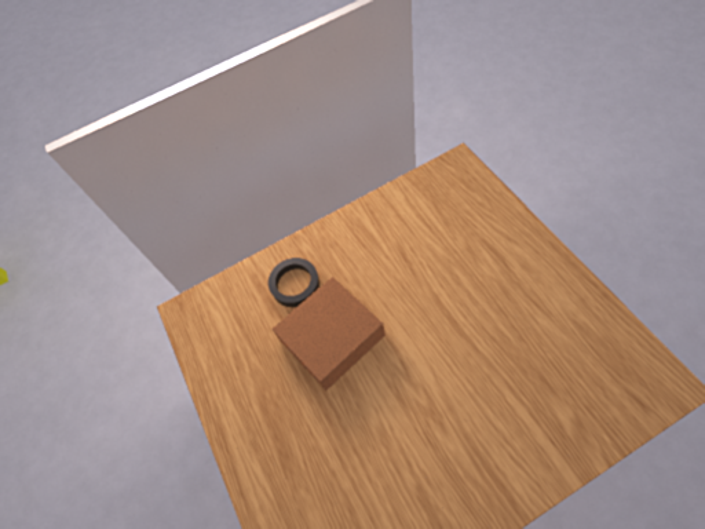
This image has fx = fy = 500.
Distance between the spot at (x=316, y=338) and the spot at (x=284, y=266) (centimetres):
20
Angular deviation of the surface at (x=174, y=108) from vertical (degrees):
0
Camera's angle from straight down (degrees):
31
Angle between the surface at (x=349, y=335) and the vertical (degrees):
90
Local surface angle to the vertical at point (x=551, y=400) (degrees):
90
